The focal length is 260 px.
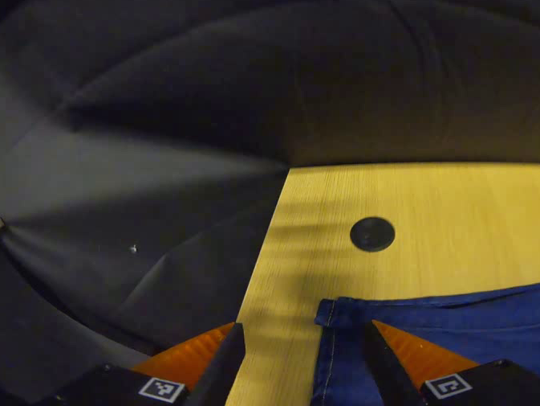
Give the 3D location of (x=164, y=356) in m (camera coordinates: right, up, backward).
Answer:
(-0.052, -0.078, -0.091)

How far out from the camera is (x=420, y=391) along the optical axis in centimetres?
5.5

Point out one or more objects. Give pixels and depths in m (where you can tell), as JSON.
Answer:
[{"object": "jeans", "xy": [509, 326]}, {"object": "cuffs", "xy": [336, 375], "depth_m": 0.168}, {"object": "table", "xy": [470, 207], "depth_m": 0.237}]

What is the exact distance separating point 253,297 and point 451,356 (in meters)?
0.218

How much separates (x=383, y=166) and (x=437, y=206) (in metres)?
0.103

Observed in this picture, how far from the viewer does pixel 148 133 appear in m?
0.353

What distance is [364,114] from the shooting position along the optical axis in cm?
24.7

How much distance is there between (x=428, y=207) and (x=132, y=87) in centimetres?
40.4

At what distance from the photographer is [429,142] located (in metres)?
0.255

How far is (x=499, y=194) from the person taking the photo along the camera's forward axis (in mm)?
228

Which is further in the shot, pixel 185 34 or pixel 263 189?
pixel 263 189

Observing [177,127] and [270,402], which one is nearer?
[270,402]

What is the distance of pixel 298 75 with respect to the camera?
219 mm

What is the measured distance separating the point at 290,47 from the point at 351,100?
0.089m

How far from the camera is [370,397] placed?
0.458 ft

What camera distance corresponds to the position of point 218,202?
445 millimetres

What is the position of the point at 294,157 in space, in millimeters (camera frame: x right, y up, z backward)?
(35, 74, -364)
